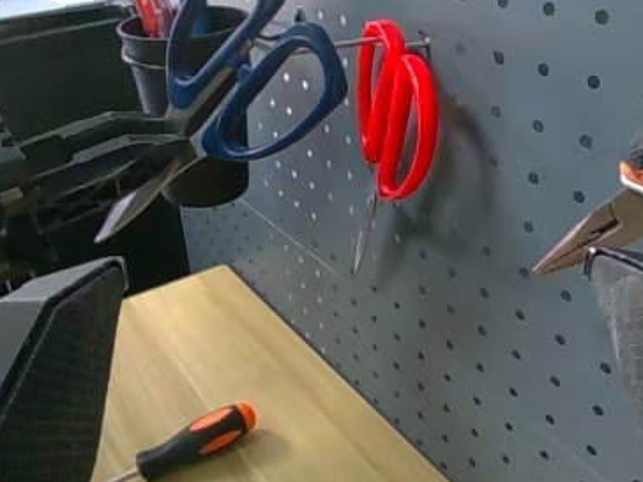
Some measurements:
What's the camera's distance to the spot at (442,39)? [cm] Around 31.1cm.
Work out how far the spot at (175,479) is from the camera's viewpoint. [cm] Around 45.2cm.
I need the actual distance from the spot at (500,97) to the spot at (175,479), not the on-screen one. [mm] Around 317mm.
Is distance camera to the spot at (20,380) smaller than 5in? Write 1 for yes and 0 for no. 1
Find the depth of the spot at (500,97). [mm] Around 292mm.
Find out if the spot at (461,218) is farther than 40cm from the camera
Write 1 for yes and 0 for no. 0
